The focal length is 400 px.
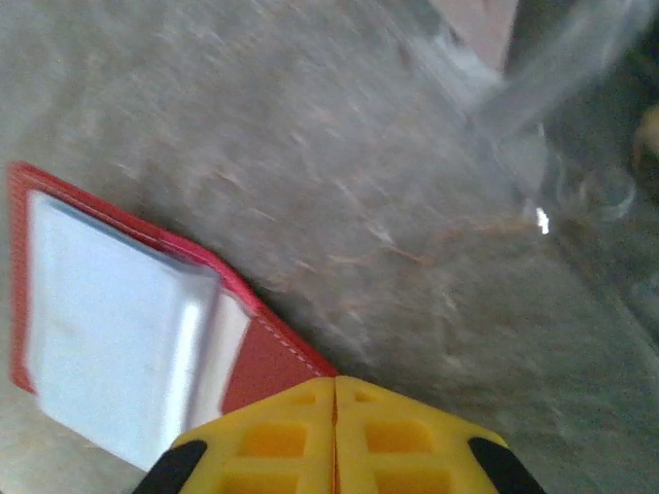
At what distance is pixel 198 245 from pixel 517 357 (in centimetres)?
9.1

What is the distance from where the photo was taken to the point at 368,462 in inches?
2.29

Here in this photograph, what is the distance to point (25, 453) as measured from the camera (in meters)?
0.296

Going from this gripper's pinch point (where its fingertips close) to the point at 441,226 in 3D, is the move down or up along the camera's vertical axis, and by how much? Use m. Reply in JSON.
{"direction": "up", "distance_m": 0.039}

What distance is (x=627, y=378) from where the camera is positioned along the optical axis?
0.230ft

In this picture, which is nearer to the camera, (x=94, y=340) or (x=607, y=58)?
(x=607, y=58)

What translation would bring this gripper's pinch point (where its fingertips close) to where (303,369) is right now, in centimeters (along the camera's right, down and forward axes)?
(-0.8, -0.2, 1.1)

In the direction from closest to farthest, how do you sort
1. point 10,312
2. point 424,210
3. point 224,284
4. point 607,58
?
1. point 607,58
2. point 424,210
3. point 224,284
4. point 10,312

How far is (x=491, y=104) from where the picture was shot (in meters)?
0.072

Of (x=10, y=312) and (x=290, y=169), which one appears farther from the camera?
(x=10, y=312)

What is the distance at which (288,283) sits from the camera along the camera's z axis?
0.359 ft

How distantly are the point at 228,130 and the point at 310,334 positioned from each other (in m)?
0.060

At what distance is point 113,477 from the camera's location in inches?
8.40

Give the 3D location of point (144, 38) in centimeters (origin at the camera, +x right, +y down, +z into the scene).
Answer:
(-5.6, -6.1, 11.8)

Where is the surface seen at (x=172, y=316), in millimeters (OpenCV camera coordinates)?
(-48, 21, 118)

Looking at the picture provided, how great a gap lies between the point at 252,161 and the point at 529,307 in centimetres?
7.4

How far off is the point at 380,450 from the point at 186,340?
0.235 feet

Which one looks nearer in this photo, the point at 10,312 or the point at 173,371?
the point at 173,371

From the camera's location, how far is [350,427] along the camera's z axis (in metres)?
0.067

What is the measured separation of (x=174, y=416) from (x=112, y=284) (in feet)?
0.155

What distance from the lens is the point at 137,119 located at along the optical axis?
12.9 centimetres

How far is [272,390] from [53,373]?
9.2 centimetres

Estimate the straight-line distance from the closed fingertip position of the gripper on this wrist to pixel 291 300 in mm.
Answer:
28

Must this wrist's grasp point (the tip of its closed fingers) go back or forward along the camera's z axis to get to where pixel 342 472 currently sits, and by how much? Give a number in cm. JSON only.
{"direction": "back", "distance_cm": 3.7}

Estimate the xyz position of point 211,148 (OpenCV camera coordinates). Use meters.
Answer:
(-0.034, -0.027, 0.113)

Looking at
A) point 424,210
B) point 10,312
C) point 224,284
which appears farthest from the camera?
point 10,312

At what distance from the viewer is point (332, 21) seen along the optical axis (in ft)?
0.278
